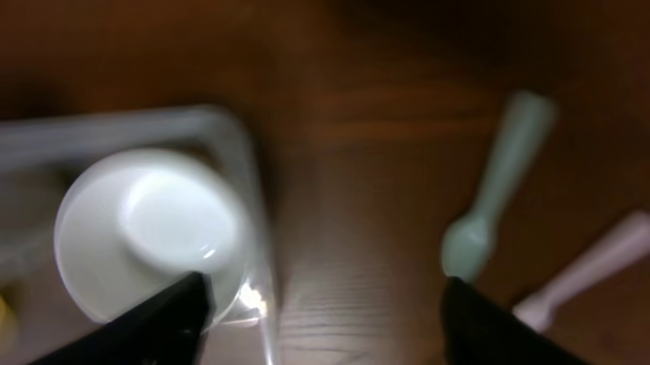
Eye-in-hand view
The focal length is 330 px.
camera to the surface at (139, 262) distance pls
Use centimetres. 22.0 centimetres from the camera.
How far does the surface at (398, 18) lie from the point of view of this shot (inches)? The surface at (398, 18) sits about 10.0 inches away.
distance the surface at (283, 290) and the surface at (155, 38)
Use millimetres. Somewhere around 229 millimetres.
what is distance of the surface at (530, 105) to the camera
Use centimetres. Estimated at 26.3 centimetres.
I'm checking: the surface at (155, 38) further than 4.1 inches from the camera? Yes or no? Yes.
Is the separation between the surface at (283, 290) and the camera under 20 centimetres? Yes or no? No.
